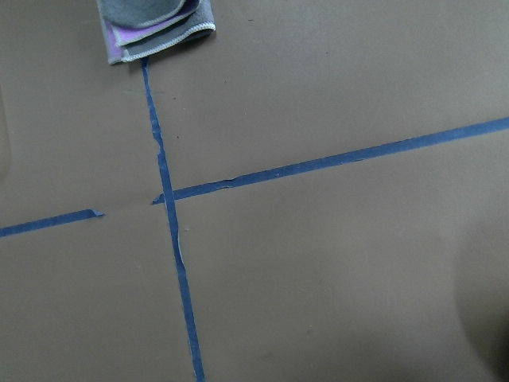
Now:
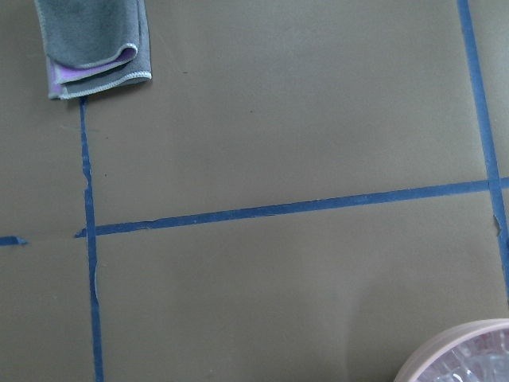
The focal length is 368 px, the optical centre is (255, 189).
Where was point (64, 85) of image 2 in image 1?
[124, 47]
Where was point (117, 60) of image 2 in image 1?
[179, 13]
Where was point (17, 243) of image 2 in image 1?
[93, 215]
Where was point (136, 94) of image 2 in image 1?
[200, 49]
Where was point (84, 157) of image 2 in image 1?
[153, 121]
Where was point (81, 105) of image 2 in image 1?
[143, 67]
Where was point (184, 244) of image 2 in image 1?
[268, 200]
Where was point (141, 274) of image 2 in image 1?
[226, 235]
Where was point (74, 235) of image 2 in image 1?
[151, 202]
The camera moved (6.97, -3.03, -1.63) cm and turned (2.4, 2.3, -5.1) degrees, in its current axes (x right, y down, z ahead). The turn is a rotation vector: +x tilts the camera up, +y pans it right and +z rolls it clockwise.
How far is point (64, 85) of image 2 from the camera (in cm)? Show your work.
In image 1: (124, 47)
Lens distortion: small
Corrected for the turn = (124, 47) rotated by (-2.4, -2.3, 5.1) degrees = (122, 51)
Parallax in x = 122 - 64 = 58 px
Pixels from centre = 122 - 255 = -133 px
Depth = (focal length · move right - pixels from centre · move ahead) / parallax = (368 · 6.97 - (-133) · (-1.63)) / 58 = (2564.96 - 216.79) / 58 = 2348.17 / 58 = 40.5 cm
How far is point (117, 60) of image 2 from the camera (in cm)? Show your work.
In image 1: (179, 13)
Lens distortion: small
Corrected for the turn = (179, 13) rotated by (-2.4, -2.3, 5.1) degrees = (180, 24)
Parallax in x = 180 - 117 = 63 px
Pixels from centre = 180 - 255 = -75 px
Depth = (focal length · move right - pixels from centre · move ahead) / parallax = (368 · 6.97 - (-75) · (-1.63)) / 63 = (2564.96 - 122.25) / 63 = 2442.71 / 63 = 38.8 cm
